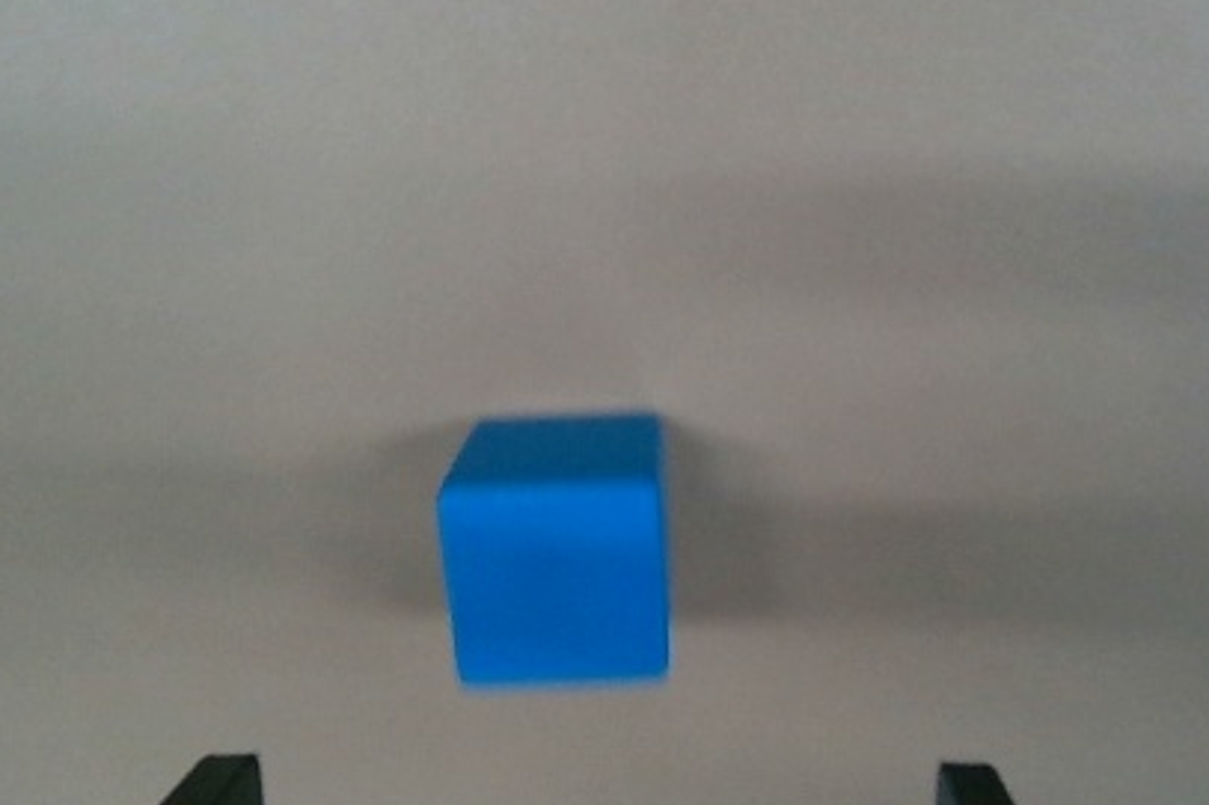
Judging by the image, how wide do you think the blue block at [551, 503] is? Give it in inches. 1.9 in
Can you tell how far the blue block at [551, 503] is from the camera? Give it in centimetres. 25.3 cm
